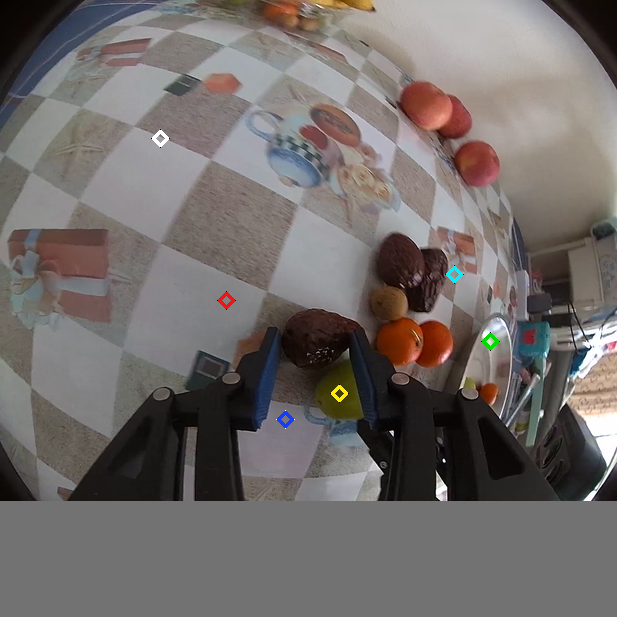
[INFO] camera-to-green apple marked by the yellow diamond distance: 114 mm.
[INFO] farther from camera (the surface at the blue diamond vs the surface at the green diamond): The surface at the green diamond.
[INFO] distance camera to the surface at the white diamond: 110 mm.
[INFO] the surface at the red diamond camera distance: 121 mm.
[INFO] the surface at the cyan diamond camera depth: 232 mm.
